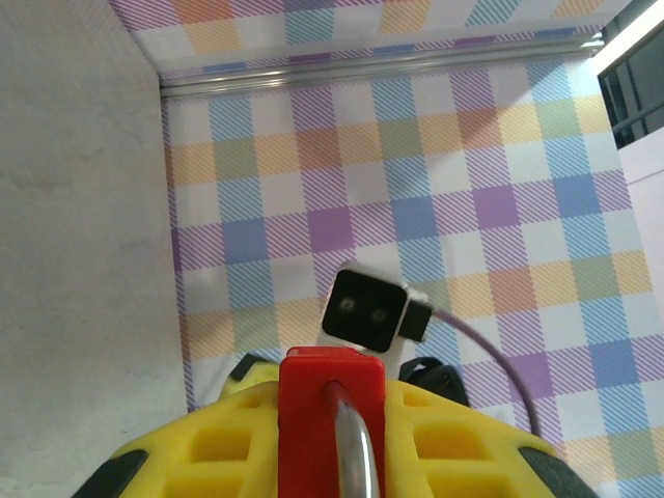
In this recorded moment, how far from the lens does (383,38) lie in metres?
0.811

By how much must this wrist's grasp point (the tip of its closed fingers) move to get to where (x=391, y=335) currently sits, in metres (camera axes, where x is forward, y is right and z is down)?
(0.130, 0.035, 0.011)

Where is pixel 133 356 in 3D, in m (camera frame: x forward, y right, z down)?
(0.515, -0.245, 0.135)

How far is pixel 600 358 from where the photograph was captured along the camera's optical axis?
2.689 feet

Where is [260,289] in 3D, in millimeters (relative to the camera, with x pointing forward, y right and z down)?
(816, -130, 79)

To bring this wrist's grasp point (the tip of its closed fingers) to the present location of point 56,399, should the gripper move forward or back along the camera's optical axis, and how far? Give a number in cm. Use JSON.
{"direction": "forward", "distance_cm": 26.2}

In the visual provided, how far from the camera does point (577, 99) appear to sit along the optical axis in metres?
0.898

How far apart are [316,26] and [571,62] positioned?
593mm

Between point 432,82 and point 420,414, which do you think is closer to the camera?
point 420,414

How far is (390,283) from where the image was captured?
0.736 ft

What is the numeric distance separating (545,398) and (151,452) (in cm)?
91.9

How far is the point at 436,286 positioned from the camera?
83.2cm

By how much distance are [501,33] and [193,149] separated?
0.692 m

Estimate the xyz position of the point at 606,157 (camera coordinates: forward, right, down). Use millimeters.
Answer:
(880, 612, -204)

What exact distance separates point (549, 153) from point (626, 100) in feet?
8.087

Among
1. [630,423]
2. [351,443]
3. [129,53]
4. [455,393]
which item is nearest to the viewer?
[351,443]

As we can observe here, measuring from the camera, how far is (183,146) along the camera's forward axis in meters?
0.852

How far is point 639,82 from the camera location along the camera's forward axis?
2680mm

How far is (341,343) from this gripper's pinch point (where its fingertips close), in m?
0.135

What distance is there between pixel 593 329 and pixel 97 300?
0.894m

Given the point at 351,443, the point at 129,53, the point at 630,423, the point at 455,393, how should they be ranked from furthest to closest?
the point at 630,423 > the point at 129,53 > the point at 455,393 > the point at 351,443

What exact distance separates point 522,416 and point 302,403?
880 mm

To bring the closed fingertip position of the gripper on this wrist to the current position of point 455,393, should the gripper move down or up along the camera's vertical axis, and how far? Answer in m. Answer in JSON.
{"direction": "down", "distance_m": 0.067}

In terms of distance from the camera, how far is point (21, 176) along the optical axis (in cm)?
34.8

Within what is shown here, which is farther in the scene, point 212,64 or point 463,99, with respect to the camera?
point 463,99

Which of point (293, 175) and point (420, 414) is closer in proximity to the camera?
point (420, 414)

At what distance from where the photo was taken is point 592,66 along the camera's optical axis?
2.987 ft
